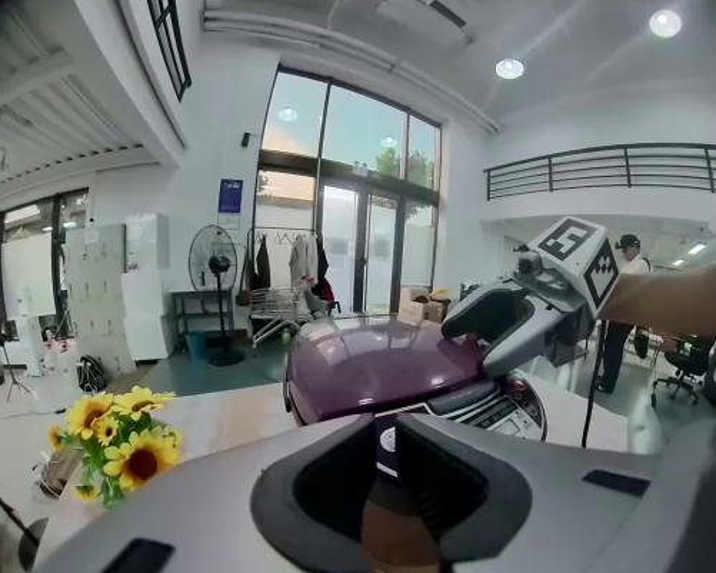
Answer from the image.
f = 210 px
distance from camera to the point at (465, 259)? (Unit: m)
4.632 m.
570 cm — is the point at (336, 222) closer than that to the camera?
Yes.
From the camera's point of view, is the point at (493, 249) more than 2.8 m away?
Yes.
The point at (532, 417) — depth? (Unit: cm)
12.9 cm.
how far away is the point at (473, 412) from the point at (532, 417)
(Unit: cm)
5.9 cm.
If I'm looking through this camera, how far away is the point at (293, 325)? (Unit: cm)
247.1 cm.
